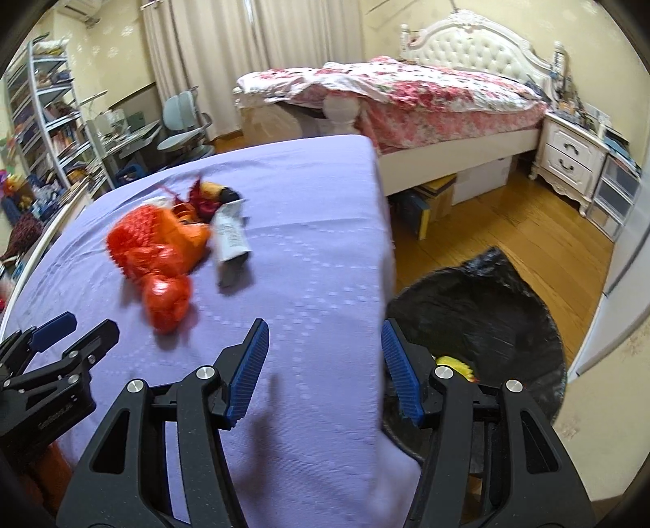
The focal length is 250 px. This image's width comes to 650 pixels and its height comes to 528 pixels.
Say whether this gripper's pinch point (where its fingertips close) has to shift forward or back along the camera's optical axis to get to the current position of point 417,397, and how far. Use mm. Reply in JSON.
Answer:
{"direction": "back", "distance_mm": 63}

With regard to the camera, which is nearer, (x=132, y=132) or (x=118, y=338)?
(x=118, y=338)

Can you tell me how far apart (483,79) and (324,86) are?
4.580 ft

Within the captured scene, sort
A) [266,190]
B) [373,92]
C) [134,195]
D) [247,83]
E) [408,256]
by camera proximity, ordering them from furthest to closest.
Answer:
1. [247,83]
2. [408,256]
3. [373,92]
4. [134,195]
5. [266,190]

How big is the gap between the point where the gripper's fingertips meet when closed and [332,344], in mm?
11

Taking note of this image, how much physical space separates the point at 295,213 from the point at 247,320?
0.114 metres

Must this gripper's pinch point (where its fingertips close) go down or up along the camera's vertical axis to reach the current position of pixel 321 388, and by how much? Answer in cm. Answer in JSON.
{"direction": "down", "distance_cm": 2.8}

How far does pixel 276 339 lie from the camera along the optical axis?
0.465ft

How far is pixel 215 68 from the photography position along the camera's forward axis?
1.855m

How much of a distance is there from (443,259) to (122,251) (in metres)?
1.005

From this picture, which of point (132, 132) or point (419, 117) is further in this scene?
point (132, 132)

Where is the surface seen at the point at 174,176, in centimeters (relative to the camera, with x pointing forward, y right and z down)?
(37.2, -27.4, -15.5)

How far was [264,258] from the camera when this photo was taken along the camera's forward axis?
193 millimetres

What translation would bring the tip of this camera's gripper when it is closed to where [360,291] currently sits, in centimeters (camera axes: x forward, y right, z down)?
(2.8, 2.1, -1.8)

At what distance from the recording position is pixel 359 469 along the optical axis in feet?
0.277

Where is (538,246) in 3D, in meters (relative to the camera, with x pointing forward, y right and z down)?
(0.903, 1.047, -0.079)

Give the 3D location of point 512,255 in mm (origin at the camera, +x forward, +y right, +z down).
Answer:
(893, 827, -30)

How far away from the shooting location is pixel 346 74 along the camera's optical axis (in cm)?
49.2

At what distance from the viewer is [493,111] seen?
758 mm

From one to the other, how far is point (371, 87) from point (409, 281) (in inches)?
25.98

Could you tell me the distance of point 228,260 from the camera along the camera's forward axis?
0.166m

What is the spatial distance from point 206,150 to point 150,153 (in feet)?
2.359

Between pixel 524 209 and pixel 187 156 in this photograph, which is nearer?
pixel 524 209

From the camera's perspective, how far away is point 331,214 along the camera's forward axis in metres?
0.219

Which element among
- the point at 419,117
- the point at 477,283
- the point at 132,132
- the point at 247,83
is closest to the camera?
the point at 477,283

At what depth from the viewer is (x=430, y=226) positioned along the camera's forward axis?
1.070 metres

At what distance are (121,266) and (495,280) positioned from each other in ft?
1.458
